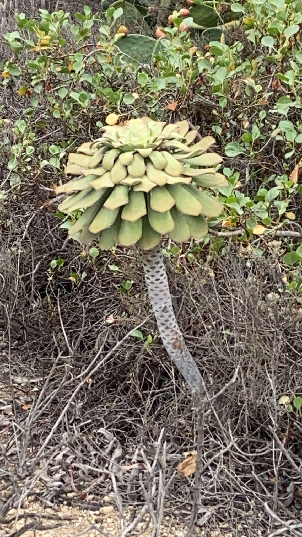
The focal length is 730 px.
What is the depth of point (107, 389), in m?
1.783
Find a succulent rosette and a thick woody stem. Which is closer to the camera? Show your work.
Succulent rosette: pixel (143, 184), depth ≈ 130.4 cm
Thick woody stem: pixel (168, 317), depth ≈ 149.4 cm
Compare the depths: 130.4 < 149.4
Answer: succulent rosette
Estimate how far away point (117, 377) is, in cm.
178.2
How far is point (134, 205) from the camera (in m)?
1.319
